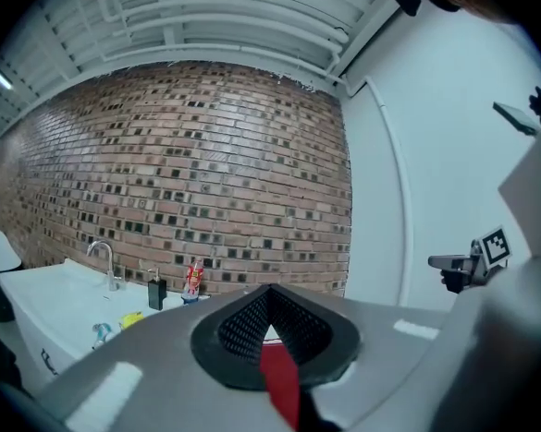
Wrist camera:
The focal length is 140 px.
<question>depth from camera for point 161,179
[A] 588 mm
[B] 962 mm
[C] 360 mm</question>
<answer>A</answer>
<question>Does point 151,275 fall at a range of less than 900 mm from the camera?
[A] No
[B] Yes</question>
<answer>B</answer>
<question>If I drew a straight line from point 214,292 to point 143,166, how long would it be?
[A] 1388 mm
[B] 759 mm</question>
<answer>B</answer>
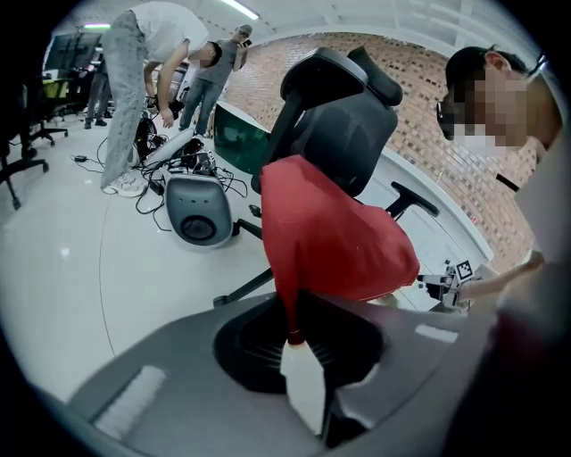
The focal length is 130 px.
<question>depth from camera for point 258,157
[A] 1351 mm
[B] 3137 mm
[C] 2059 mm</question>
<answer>A</answer>
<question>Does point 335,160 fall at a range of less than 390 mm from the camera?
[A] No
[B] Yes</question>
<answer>A</answer>
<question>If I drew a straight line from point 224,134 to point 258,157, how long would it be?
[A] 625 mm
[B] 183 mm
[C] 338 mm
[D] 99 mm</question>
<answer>A</answer>
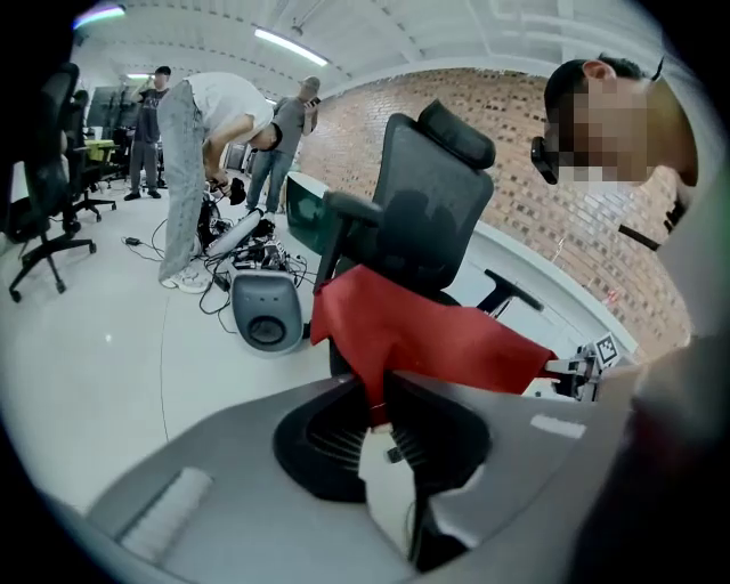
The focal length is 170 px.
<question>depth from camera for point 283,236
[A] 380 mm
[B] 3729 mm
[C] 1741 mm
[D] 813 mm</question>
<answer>C</answer>
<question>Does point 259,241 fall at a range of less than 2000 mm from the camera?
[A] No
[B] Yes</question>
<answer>B</answer>
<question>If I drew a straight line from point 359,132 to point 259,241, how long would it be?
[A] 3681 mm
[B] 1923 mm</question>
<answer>B</answer>
